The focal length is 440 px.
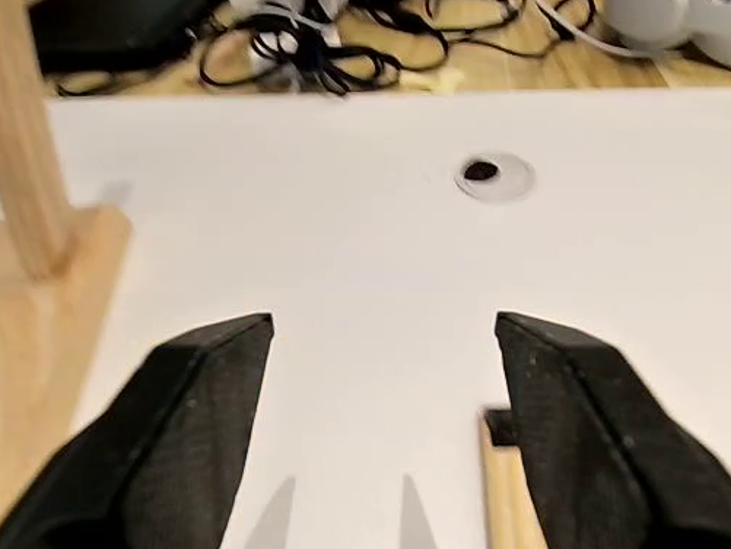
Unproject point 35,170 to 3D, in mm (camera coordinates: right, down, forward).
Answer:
(-158, -50, 222)

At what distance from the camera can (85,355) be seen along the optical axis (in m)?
0.23

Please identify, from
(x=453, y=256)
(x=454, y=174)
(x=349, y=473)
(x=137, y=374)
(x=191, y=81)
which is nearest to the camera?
(x=137, y=374)

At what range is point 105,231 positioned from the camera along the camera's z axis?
0.28 meters

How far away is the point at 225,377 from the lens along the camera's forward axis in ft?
0.26

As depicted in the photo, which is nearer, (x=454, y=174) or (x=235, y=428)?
(x=235, y=428)

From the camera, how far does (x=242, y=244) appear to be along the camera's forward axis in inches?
11.50

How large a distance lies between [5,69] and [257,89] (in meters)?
0.27

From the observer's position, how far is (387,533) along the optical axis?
0.17 meters

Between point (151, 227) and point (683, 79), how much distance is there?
478mm

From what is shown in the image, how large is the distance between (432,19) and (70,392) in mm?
529

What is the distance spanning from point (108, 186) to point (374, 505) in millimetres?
300

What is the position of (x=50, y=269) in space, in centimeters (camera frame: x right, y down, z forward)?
(-17.2, -0.2, 25.1)

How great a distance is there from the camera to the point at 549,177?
31.7 cm

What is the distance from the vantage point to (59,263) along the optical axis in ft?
0.84

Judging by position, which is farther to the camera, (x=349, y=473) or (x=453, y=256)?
(x=453, y=256)

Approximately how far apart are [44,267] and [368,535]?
0.22m

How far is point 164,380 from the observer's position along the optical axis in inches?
2.62

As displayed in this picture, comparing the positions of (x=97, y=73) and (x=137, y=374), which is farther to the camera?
(x=97, y=73)

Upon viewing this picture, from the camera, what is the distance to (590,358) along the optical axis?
0.07 m

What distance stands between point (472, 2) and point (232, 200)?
0.44 m

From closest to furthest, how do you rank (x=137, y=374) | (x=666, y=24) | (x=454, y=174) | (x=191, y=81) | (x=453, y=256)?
(x=137, y=374) < (x=453, y=256) < (x=454, y=174) < (x=666, y=24) < (x=191, y=81)

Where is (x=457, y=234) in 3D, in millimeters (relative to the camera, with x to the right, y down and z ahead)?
(60, -26, 286)
